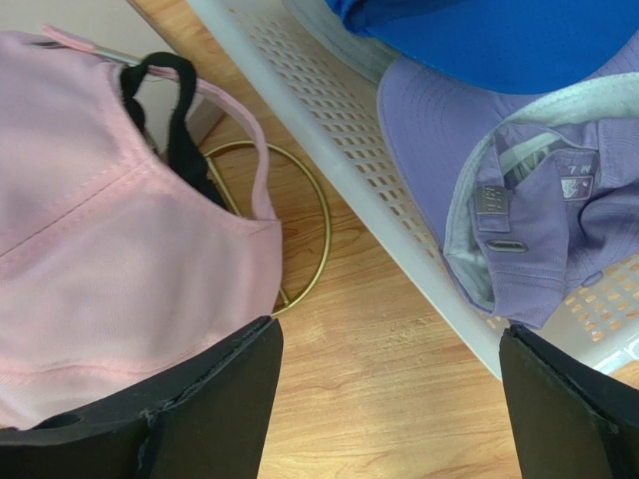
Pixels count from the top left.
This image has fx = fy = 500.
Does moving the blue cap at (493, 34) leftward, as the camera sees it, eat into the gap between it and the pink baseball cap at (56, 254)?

yes

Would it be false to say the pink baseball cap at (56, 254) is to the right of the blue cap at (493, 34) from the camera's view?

yes

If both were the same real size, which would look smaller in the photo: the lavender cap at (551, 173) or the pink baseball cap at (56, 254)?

the lavender cap

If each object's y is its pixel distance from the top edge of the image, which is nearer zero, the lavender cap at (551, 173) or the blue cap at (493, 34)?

the blue cap

